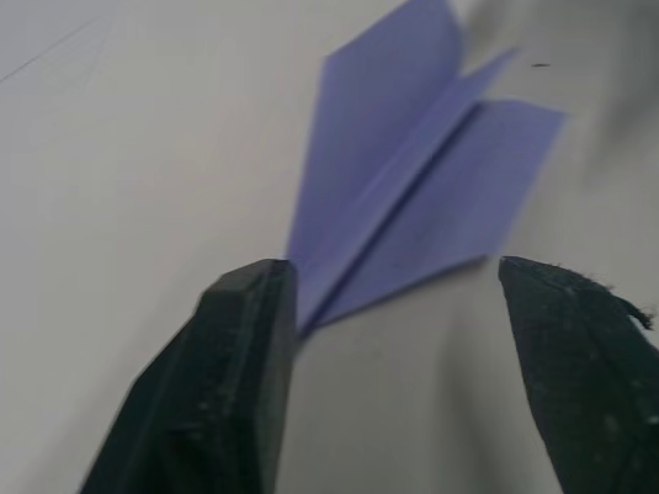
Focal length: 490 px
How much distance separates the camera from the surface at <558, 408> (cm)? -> About 7.3 centimetres.
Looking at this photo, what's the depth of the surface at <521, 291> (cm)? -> About 8.6 centimetres.
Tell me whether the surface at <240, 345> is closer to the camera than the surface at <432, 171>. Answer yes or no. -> Yes.
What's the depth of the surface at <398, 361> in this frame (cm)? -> About 12.6 centimetres.
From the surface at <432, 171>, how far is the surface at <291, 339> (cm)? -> About 8.5 centimetres.
